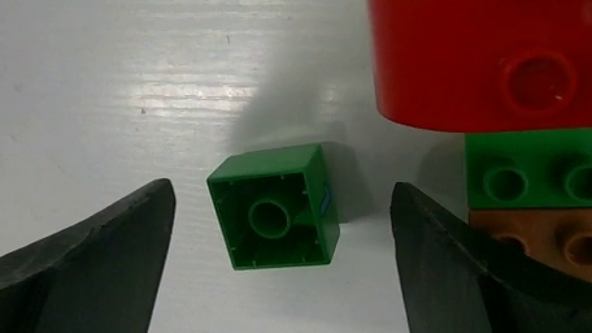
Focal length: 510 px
Relative to the gripper, which way, left or right in the camera view, is the small orange-brown brick at 571,239's sideways misalignment?
right

Suppose two grippers wait at opposite side edges of the image. Which one, left or right, has the shorter reach to the small orange-brown brick at 571,239?
right

